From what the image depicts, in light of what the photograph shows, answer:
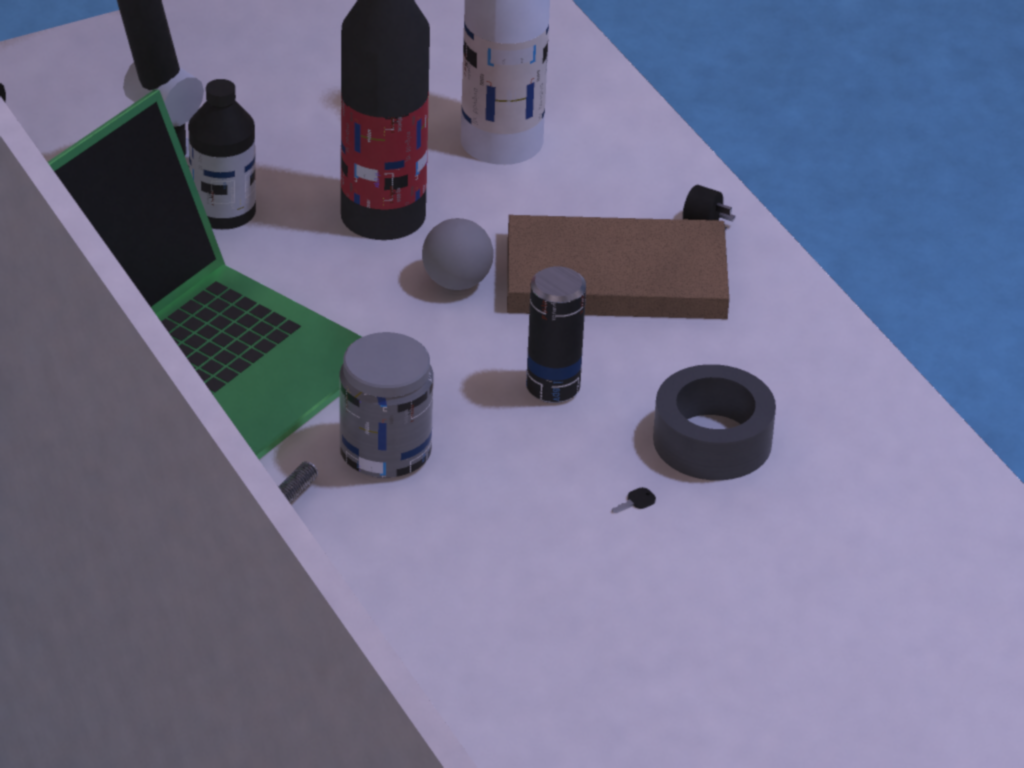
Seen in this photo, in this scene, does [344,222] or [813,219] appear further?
[813,219]

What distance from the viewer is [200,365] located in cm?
360.3

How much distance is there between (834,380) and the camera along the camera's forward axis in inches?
143.15

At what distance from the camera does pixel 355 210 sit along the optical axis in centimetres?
376.9

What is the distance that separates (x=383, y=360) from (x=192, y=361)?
0.243m

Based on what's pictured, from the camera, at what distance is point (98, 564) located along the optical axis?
305.8 cm

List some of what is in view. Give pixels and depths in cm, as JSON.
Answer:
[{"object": "jar", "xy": [386, 405], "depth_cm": 343.9}, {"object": "charger", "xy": [706, 205], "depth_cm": 378.1}]

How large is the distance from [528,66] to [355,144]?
0.713 feet

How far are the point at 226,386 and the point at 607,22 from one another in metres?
1.889

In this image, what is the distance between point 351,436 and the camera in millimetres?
3481

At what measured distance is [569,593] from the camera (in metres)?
3.393

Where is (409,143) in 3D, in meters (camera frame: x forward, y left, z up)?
(3.712, 0.103, 0.241)

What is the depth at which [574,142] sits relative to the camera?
3.920 m

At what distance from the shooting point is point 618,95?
3987 millimetres

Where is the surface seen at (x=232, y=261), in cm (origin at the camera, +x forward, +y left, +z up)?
(374.7, 28.3, 12.4)

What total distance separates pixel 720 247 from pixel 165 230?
0.560 m

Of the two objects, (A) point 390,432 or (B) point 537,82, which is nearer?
(A) point 390,432

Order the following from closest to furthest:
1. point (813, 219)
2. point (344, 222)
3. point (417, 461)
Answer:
point (417, 461)
point (344, 222)
point (813, 219)
